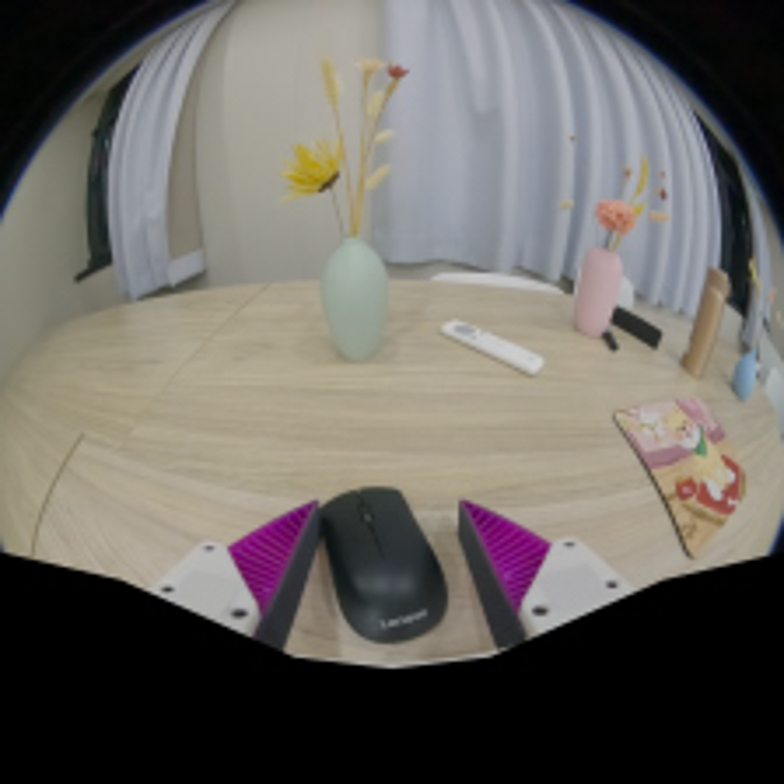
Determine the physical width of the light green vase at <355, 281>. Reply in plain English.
Something like 6.4 cm.

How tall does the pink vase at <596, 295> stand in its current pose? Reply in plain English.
It stands 13.9 cm high.

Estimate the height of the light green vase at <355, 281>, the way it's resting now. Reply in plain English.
It's 12.9 cm tall.

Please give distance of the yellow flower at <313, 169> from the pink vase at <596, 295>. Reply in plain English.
Somewhere around 42.4 cm.

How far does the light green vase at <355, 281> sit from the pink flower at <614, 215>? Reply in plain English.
About 35.9 cm apart.

